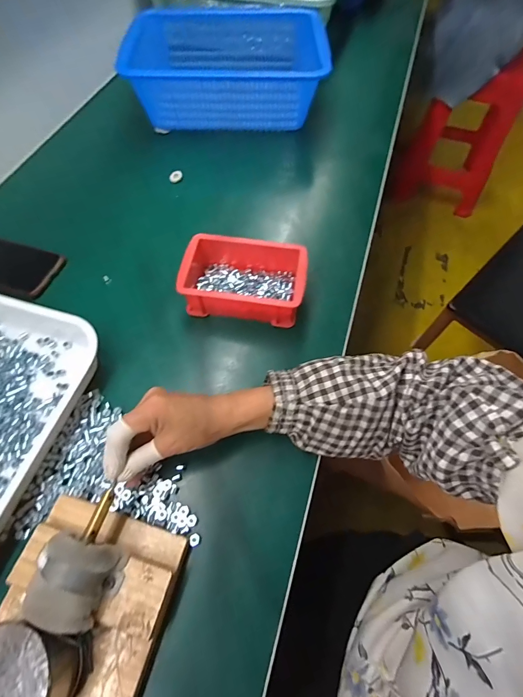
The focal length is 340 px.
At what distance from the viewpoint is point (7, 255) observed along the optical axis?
1.801 feet

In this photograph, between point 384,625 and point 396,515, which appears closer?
point 384,625

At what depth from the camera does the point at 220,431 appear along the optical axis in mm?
314

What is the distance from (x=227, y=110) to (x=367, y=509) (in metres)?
0.961

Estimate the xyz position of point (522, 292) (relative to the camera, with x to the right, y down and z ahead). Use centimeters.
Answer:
(73.4, -15.9, 95.7)

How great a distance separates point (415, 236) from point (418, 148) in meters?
0.409

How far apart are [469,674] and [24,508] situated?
0.389m

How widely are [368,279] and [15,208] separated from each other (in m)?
1.276

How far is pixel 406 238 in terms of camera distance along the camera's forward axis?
161.2cm

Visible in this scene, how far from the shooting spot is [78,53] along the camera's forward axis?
66.0 cm

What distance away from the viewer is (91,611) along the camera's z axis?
0.264 meters

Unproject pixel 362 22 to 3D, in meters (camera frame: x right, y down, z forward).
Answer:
(0.296, -0.955, 0.995)

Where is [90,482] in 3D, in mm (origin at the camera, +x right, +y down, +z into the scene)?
(-173, 135, 343)

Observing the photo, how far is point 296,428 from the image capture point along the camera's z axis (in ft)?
1.112

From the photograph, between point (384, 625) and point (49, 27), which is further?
point (49, 27)

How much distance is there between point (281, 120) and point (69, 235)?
1.466ft

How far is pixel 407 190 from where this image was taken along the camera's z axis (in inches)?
62.70

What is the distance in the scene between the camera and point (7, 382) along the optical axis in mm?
391

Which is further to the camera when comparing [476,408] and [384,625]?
[384,625]

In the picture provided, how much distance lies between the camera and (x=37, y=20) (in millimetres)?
598

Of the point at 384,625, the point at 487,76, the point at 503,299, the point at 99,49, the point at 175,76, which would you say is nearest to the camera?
the point at 384,625

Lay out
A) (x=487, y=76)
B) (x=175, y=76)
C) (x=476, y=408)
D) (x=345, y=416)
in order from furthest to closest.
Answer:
(x=487, y=76) → (x=175, y=76) → (x=345, y=416) → (x=476, y=408)

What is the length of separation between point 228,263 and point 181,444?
0.262 metres
